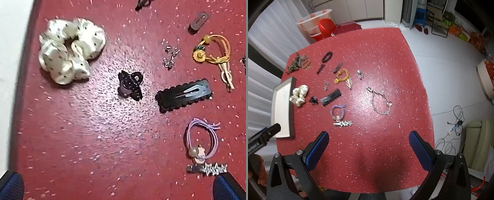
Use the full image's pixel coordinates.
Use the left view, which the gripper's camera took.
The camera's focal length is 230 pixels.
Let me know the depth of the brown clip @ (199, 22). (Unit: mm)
334 millimeters
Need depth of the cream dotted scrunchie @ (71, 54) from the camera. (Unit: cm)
27.0 centimeters
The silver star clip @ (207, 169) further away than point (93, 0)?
no
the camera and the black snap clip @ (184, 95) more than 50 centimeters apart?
no
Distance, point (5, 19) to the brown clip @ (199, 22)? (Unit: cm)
29.9 centimeters
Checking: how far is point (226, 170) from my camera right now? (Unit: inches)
11.2 inches
